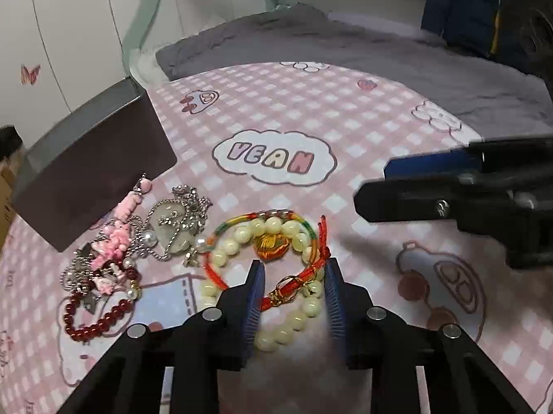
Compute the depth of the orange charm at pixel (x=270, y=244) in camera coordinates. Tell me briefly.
The camera is 13.3cm from the orange charm at pixel (x=270, y=244).

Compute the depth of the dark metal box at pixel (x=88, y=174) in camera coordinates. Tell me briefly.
The camera is 13.7cm from the dark metal box at pixel (x=88, y=174).

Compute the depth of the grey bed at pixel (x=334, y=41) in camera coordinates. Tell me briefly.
The camera is 93.3cm from the grey bed at pixel (x=334, y=41).

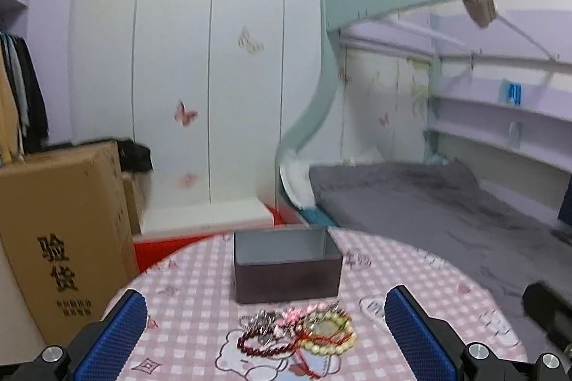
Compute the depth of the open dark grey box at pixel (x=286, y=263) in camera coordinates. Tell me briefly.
The camera is 36.7cm from the open dark grey box at pixel (x=286, y=263).

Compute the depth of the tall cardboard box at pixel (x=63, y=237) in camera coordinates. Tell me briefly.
The camera is 78.7cm from the tall cardboard box at pixel (x=63, y=237).

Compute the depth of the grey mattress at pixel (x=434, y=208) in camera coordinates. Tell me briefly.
The camera is 118.1cm from the grey mattress at pixel (x=434, y=208).

